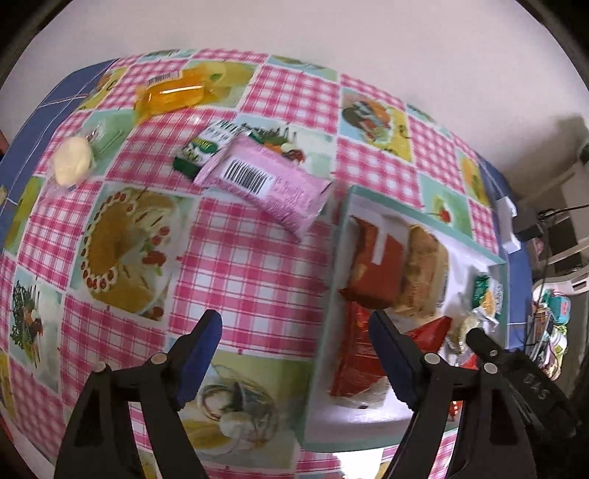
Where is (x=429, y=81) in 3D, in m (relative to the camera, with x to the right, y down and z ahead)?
(0.245, -0.309, 0.263)

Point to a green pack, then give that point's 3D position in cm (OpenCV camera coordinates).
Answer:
[203,147], at (-8.2, -9.6, 17.8)

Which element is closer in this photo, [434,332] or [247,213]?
[434,332]

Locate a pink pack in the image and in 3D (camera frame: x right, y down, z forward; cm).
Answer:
(264, 180), at (-2.2, -5.6, 16.9)

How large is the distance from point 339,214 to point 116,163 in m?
0.253

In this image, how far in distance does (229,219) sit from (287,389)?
15.4cm

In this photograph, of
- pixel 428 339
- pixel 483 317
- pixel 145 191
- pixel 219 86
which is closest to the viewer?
pixel 428 339

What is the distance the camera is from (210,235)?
0.185 m

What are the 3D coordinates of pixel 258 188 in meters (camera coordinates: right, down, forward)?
(-0.027, -0.050, 0.170)

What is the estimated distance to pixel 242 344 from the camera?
6.53 inches

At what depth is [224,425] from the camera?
141 mm

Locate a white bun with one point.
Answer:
(72, 163)

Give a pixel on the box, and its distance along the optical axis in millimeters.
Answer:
[352, 191], 191 millimeters

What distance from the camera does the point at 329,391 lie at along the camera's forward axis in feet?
0.532

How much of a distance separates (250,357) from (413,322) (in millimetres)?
160

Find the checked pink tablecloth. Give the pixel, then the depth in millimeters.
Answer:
(242, 273), 182 millimeters

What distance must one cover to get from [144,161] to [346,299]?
0.244 m

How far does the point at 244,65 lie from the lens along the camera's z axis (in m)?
0.251

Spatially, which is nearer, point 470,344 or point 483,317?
point 470,344

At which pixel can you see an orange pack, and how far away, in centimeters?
[172,92], 18.3 centimeters

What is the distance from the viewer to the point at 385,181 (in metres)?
0.249

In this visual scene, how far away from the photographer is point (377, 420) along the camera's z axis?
16.5 centimetres

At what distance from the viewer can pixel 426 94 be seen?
0.949 feet
